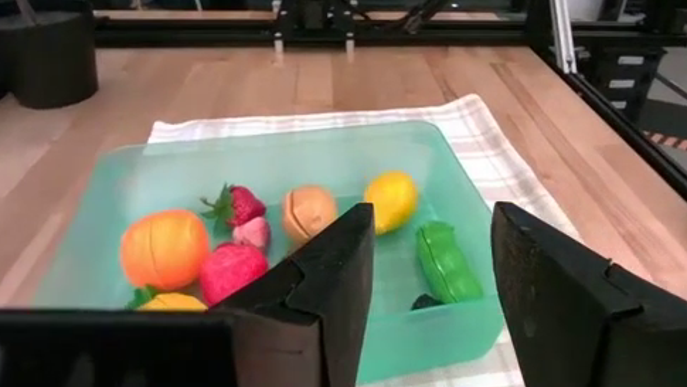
**If the green pod and the strawberry at [238, 209] were packed into a tray keeping their left-to-right order from the photo, which end would the green pod go in, right or left?
A) right
B) left**
A

**Which side of the green pod, right or left as the camera sees it, would you poke so that it slides farther from the strawberry at [238, 209]?
A) right
B) left**
B

**After mirroring the image top-to-bottom, which would appear higher, the green pod or the lemon?
A) the lemon
B) the green pod**
B

